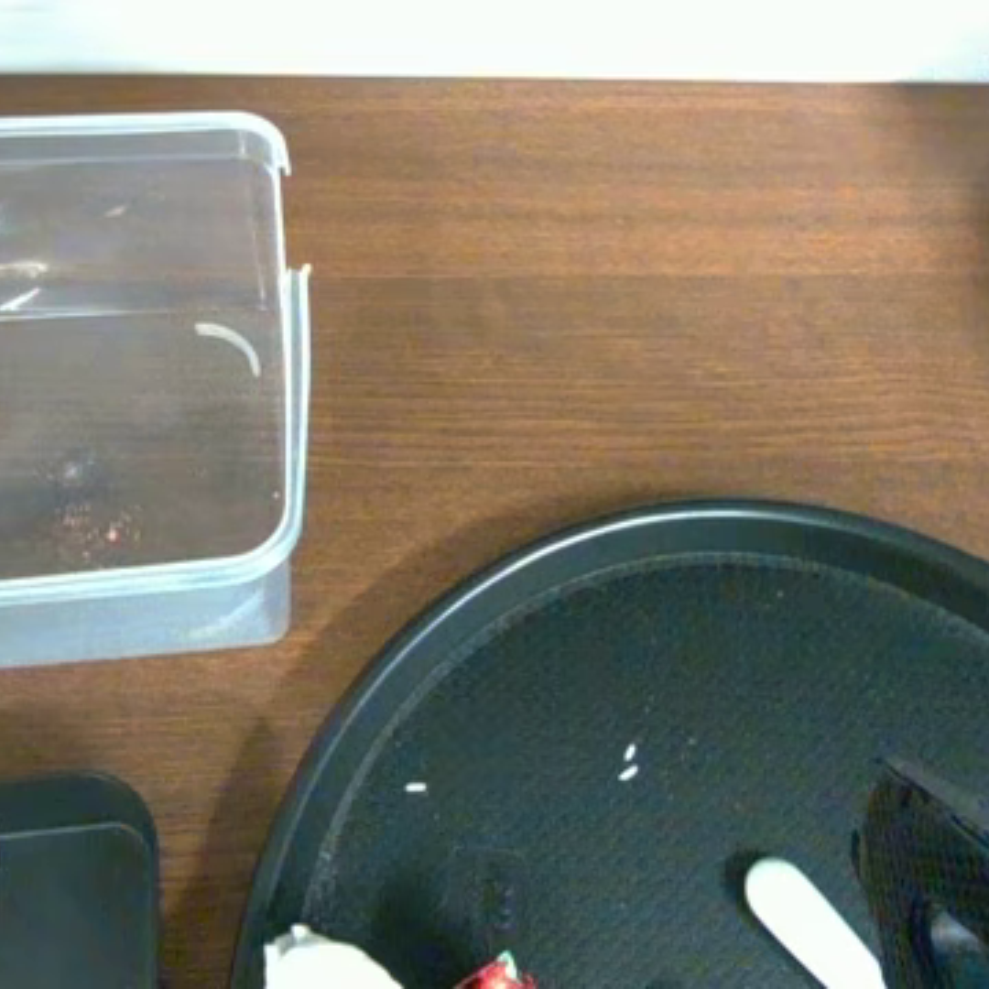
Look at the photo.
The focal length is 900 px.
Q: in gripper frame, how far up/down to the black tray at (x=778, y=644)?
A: 130 millimeters down.
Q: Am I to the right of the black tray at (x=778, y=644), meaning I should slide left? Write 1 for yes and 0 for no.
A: 0
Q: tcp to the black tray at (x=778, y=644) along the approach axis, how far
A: 214 millimeters.
